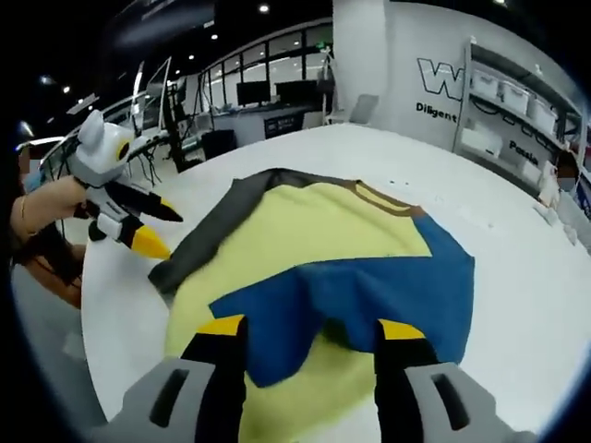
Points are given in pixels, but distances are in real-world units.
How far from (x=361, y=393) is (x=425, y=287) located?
0.396 feet

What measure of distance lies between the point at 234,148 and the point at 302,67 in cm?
215.0

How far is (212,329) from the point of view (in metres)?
0.086

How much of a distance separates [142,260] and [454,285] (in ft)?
1.317

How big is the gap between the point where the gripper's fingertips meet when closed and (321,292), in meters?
0.033

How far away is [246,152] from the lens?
530 mm

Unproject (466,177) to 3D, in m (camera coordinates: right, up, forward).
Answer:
(0.487, 0.163, 0.428)

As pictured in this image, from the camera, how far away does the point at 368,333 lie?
0.138 metres

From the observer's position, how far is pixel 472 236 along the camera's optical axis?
232 mm

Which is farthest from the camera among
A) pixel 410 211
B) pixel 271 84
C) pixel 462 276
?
pixel 271 84

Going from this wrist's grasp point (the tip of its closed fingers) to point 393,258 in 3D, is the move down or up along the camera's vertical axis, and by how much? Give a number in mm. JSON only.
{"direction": "up", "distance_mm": 25}

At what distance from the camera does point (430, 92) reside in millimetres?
1502

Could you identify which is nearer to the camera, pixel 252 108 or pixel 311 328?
pixel 311 328

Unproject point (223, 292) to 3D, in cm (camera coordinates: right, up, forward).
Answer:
(-8.3, -6.1, 17.5)

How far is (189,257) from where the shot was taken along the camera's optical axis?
203 millimetres

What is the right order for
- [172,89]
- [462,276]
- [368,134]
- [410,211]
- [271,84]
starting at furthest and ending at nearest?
[271,84]
[172,89]
[368,134]
[410,211]
[462,276]

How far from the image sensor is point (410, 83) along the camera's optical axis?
1588 mm

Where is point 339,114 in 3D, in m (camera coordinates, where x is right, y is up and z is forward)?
(0.410, 1.454, 2.100)

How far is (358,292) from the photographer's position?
0.524 feet

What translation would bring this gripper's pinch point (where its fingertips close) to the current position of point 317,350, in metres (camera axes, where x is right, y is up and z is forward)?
(-0.003, -0.038, 0.006)

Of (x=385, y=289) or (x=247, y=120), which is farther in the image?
(x=247, y=120)

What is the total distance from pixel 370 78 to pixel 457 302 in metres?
2.454

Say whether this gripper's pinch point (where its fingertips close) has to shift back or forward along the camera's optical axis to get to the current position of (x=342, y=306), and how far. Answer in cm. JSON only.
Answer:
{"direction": "forward", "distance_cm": 2.1}

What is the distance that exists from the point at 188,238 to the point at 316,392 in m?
0.237

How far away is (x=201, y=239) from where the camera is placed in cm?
22.8

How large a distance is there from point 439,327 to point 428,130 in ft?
8.243

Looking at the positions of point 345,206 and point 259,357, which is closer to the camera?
point 259,357
